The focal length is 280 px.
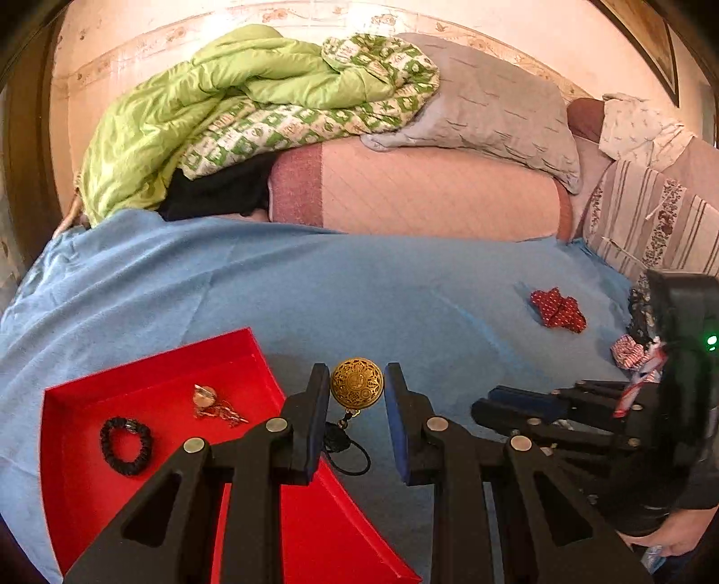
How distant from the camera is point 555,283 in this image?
43.1cm

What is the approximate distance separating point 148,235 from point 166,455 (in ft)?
1.236

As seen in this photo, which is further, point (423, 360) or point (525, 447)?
point (423, 360)

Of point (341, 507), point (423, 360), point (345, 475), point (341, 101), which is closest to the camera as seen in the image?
point (341, 507)

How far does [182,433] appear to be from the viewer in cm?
16.8

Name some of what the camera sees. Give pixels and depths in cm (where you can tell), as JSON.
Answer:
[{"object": "black bead bracelet", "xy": [126, 446]}, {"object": "red tray", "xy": [148, 360], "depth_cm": 18.3}, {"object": "round gold pendant", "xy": [357, 383], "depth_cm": 11.8}, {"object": "small gold trinket", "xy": [216, 404], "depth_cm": 19.7}]

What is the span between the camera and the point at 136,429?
0.488 feet

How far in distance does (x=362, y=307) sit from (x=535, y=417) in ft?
0.770

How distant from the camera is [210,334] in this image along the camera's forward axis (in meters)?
0.263

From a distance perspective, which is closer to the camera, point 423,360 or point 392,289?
point 423,360

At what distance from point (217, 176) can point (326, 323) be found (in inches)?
15.68

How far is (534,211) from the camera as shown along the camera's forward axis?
1.870ft

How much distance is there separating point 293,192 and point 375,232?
0.178 metres

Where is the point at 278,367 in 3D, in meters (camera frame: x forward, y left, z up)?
(0.245, 0.074, -0.063)

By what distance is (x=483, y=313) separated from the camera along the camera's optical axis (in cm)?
34.1

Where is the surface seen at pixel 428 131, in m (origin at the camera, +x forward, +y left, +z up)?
(0.453, -0.138, 0.328)

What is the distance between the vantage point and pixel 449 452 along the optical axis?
6.5 cm

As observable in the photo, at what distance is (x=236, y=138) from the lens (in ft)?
1.359
